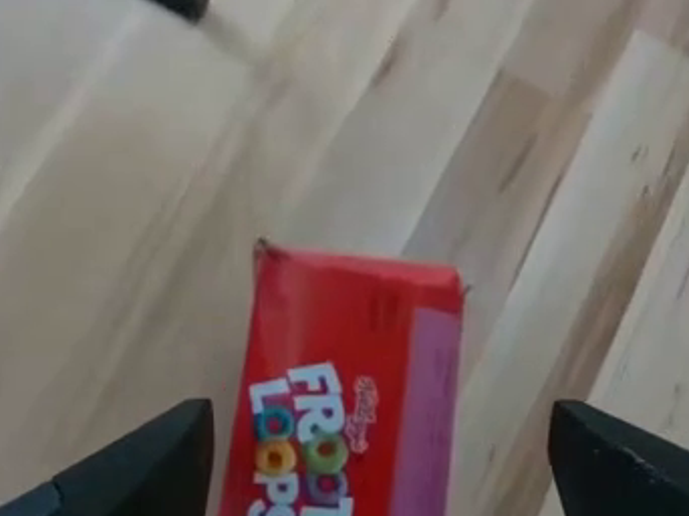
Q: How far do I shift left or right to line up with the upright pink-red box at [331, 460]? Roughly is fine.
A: 1 centimetre to the left
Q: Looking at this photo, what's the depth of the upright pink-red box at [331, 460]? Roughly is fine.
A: 11 centimetres
